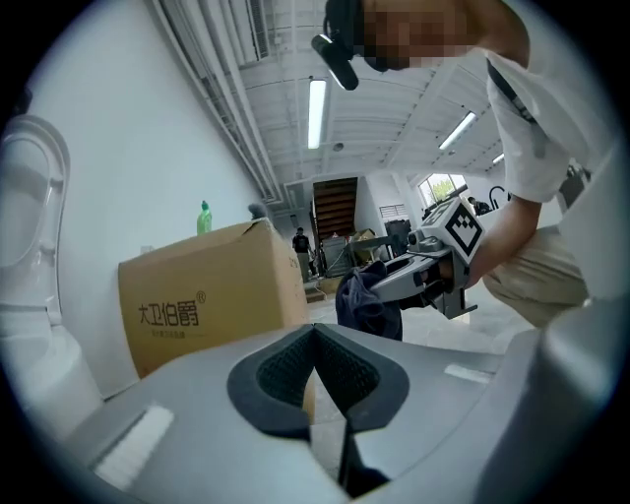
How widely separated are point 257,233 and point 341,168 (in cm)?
369.5

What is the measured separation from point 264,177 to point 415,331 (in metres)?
3.32

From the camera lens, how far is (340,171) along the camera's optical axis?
3376 mm

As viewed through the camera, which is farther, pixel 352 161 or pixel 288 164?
pixel 352 161

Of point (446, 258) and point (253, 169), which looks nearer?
point (446, 258)

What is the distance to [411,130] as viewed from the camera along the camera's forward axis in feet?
7.25

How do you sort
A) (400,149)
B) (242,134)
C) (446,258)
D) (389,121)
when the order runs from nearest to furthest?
(446,258), (242,134), (389,121), (400,149)

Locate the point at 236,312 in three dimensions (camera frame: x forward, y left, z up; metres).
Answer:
(0.358, 0.211, -0.169)

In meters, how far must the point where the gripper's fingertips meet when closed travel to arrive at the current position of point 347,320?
0.07

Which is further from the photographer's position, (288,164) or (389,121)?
(288,164)

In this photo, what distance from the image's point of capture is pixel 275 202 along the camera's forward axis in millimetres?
3853

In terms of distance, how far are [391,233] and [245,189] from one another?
3320mm

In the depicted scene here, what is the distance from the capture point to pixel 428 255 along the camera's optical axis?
0.17 meters

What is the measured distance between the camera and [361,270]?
0.629ft

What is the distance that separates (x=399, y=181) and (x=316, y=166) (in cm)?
232.5

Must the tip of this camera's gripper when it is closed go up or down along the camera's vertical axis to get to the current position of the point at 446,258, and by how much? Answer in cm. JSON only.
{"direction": "up", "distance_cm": 4.3}

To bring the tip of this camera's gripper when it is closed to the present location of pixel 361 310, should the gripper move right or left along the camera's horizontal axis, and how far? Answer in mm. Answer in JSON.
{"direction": "right", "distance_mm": 46}

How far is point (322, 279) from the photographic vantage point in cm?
322.1

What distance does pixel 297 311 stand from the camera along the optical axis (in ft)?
1.60

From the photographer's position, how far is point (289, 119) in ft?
6.38

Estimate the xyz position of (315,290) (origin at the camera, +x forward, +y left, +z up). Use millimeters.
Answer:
(2728, -19, -761)

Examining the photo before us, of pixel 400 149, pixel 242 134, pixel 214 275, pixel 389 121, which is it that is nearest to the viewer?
pixel 214 275

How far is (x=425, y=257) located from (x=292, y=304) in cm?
39.0

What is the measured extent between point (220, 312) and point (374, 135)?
372.5 cm

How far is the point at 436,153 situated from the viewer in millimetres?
3121

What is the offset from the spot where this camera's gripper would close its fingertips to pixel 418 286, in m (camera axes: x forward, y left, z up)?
(0.049, -0.121, 0.008)

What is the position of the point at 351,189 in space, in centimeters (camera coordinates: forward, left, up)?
(414.0, -110.9, 181.4)
